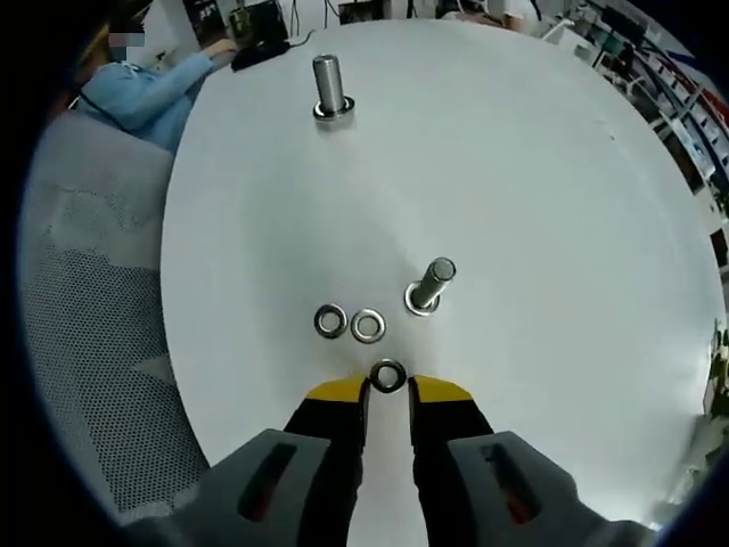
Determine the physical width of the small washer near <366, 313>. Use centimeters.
Around 1.9 centimeters

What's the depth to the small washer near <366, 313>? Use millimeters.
Around 134 millimeters

